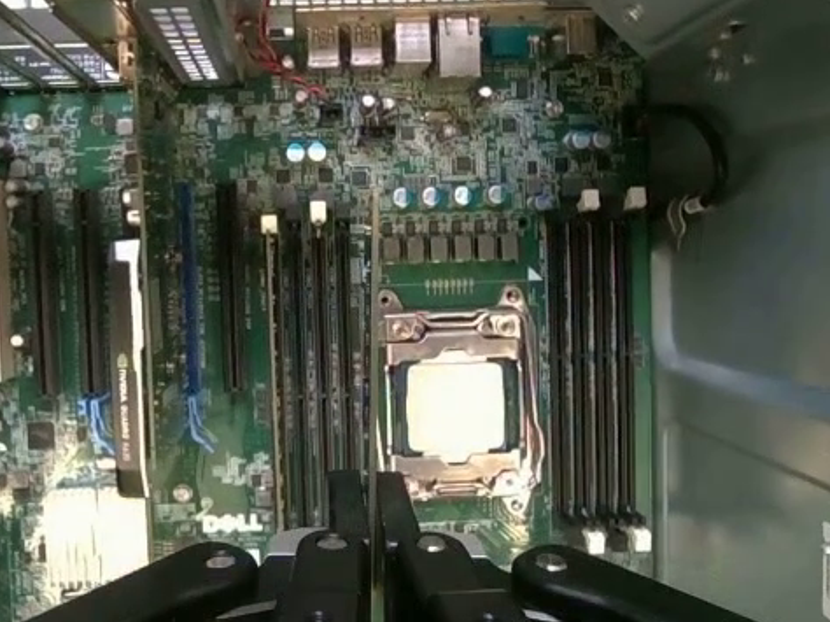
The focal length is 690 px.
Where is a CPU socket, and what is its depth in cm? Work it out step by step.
Location: (464, 435)
Edge pixels: (459, 312), (464, 494)
Size in the image = sqrt((464 - 459)^2 + (494 - 312)^2) = 182 px
Real size: about 8.0 cm
Depth = focal length * real size / size in the image = 690 * 8.0 / 182 = 30.3 cm
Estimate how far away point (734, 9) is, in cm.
20.3
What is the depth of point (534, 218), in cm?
30.5
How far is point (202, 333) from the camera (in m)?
0.304
